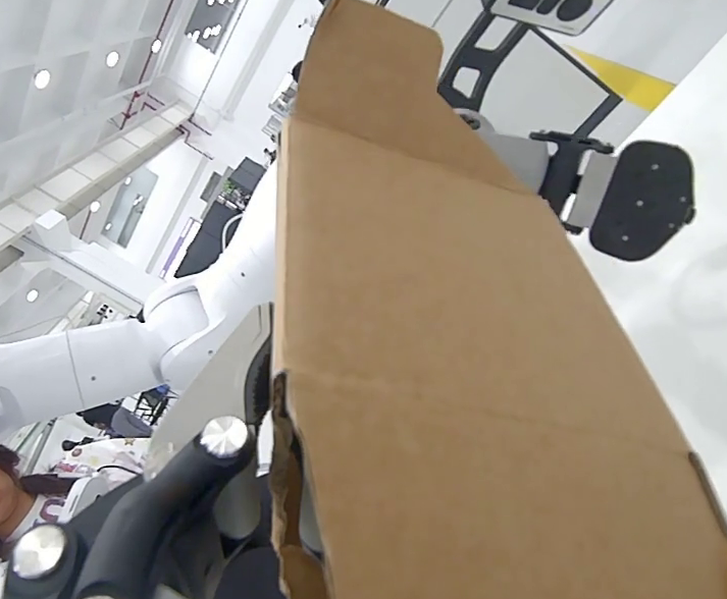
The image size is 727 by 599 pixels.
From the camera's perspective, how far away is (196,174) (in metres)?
5.568

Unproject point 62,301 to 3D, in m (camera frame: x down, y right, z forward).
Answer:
(-0.005, -3.488, 5.216)

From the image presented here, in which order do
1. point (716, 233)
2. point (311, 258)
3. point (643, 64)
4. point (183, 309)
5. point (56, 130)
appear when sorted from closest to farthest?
point (311, 258) < point (716, 233) < point (183, 309) < point (643, 64) < point (56, 130)

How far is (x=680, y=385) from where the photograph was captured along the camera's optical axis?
0.335 meters

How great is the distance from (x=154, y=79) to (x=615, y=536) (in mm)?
7117

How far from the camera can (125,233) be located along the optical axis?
577.4cm

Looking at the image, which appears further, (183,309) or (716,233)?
(183,309)

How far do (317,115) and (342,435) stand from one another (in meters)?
0.081

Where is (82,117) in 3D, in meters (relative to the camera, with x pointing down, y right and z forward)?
(-2.303, -3.505, 5.577)

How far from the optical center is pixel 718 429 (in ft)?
0.985

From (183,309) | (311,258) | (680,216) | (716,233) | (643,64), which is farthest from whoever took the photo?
(643,64)

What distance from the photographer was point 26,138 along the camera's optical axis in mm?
4852

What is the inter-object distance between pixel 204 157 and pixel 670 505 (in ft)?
20.053

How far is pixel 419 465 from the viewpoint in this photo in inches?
2.55

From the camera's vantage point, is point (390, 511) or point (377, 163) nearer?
point (390, 511)

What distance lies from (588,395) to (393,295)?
33 mm

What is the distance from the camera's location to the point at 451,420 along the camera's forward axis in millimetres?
69

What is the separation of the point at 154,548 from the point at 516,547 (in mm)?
49

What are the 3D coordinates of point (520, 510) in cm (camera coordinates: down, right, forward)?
(2.7, 2.0, 6.5)

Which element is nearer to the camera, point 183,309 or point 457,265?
point 457,265

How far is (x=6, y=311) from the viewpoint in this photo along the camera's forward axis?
4749 mm

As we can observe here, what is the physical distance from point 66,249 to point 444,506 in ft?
19.436

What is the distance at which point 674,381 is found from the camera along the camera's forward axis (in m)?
0.340
